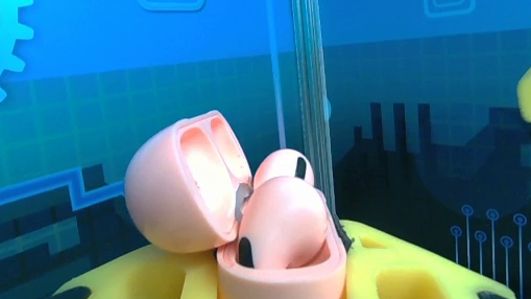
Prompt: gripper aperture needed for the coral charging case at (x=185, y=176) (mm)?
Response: 22 mm

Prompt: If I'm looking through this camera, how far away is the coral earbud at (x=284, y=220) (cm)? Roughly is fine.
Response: I'd say 7 cm.

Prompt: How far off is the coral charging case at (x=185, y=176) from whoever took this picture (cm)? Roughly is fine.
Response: Maybe 7 cm.

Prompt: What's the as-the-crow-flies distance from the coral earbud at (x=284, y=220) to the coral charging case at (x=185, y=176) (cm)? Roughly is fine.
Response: About 2 cm, straight-line.

